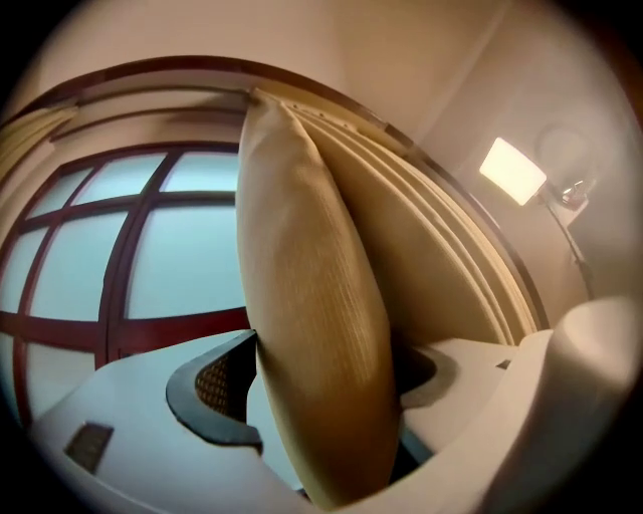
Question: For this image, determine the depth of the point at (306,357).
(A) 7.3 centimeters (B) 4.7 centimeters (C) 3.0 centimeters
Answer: A

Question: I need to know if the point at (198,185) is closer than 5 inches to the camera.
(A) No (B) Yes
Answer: A

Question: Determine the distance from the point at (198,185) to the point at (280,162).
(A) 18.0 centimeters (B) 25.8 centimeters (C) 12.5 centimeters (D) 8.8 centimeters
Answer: B

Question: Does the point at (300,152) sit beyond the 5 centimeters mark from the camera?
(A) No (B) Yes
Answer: B

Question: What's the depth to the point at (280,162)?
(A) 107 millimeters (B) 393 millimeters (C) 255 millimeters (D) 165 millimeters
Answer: A

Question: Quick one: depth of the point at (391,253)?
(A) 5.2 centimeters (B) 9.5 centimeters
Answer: B

